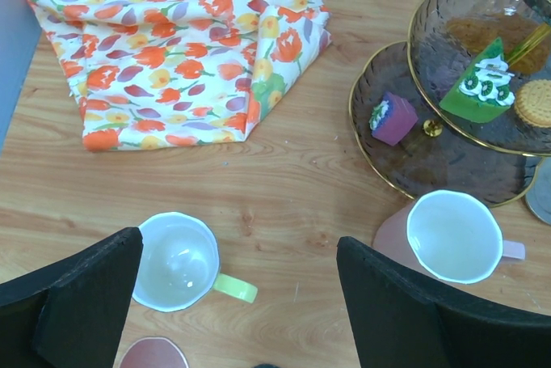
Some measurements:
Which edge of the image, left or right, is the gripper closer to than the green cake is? left
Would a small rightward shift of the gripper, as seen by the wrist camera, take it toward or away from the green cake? toward
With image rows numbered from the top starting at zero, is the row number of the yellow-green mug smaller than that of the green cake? no
